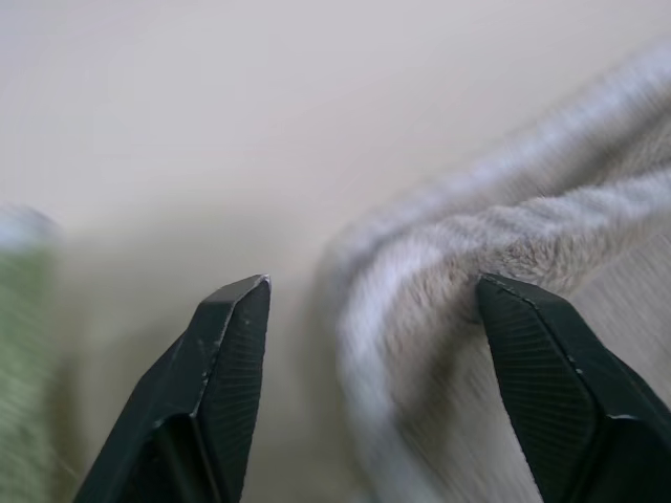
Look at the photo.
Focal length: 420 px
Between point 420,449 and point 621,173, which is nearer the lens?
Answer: point 420,449
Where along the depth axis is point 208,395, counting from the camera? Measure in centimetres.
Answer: 6.2 centimeters
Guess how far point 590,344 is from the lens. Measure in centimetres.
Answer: 6.8 centimeters
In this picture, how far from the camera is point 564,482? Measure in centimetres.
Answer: 6.6 centimeters
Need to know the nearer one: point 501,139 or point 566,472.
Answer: point 566,472
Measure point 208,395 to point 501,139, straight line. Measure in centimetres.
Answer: 11.9 centimeters
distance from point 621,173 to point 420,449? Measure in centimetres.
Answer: 9.2 centimeters
